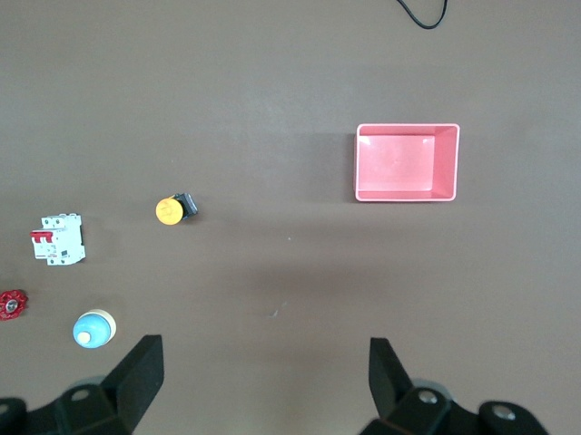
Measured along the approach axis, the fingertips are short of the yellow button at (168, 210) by 34.6 cm.
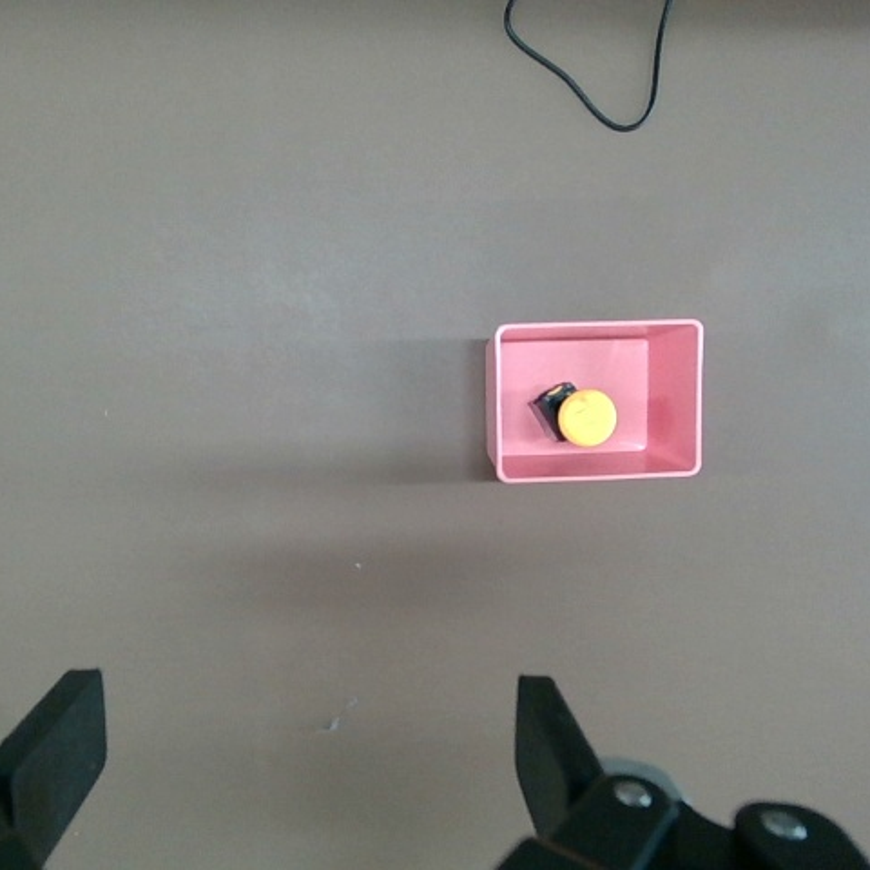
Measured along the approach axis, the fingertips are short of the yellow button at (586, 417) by 31.3 cm.
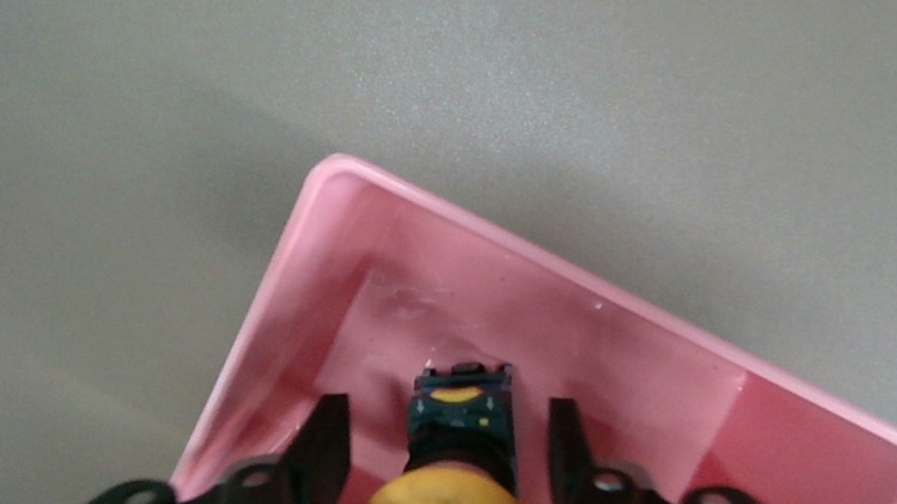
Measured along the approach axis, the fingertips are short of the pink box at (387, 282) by 3.4 cm.
